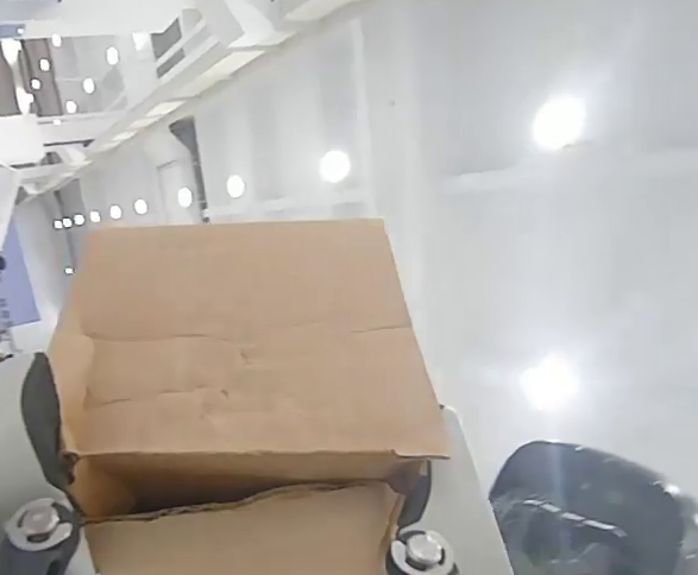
How far away from the viewer does the carton near <245, 387> sit?
A) 0.23 m
B) 0.03 m
C) 0.11 m
D) 0.05 m
C
Checking: how far is the point at <608, 512> from my camera right now?
A) 0.62 m
B) 0.42 m
C) 0.93 m
B
Tell me how far into the scene the point at <442, 45> sits, measured from the camera.
A) 12.28 m
B) 6.73 m
C) 3.69 m
D) 22.41 m
B
What's the range from the camera to the point at <319, 113>?
A) 1.24 m
B) 4.32 m
C) 2.32 m
D) 8.07 m
D
The point at <2, 0> — depth?
A) 6.16 m
B) 11.18 m
C) 3.40 m
A
Distance of the point at <448, 127> from the lens?
A) 6.81 m
B) 13.80 m
A
I need the actual distance from the carton near <245, 387> to the point at <427, 547>, not the on-screen one.
A) 0.32 m
B) 0.17 m
C) 0.09 m
D) 0.05 m
D
